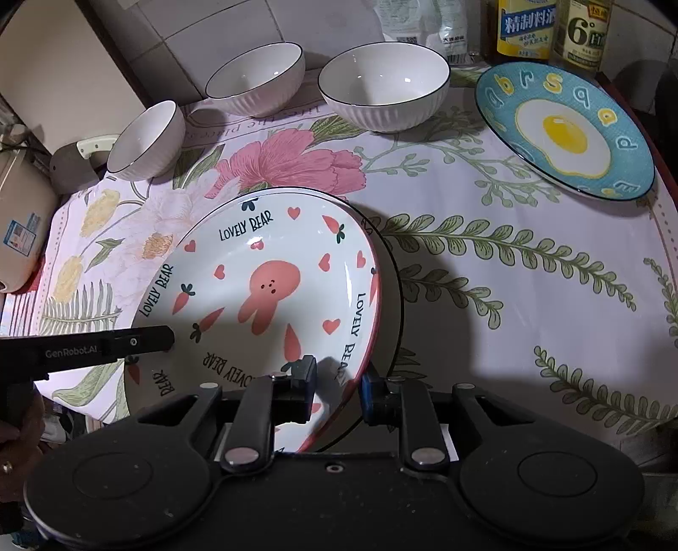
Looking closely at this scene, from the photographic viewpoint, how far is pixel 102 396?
26.1 centimetres

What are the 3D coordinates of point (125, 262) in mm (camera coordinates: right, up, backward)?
(-243, 37, -309)

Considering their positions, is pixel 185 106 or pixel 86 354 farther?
pixel 185 106

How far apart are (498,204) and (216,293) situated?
0.226m

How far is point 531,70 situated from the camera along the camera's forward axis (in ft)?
0.760

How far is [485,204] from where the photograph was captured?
0.733 feet

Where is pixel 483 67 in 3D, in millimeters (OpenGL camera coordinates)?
(179, 271, -274)

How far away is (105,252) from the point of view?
32.9 cm

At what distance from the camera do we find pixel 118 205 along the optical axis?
0.354 m

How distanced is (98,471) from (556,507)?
0.085 metres

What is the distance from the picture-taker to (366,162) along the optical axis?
0.864 ft

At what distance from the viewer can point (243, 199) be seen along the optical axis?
212 mm

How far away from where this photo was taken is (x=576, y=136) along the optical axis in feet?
0.707

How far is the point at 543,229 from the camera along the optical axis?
0.205 meters

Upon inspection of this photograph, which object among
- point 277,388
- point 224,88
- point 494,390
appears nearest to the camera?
point 277,388

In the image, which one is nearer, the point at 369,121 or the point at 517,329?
the point at 517,329

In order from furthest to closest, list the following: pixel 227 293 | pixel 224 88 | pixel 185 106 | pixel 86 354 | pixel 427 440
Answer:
pixel 185 106, pixel 224 88, pixel 227 293, pixel 86 354, pixel 427 440

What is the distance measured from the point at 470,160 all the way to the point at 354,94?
13.3 centimetres

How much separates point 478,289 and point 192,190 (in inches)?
11.81

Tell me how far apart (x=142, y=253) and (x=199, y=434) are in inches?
12.17

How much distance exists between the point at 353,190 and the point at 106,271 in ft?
1.018

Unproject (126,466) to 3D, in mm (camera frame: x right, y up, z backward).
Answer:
(-41, -34, -45)

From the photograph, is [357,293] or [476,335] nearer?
[357,293]
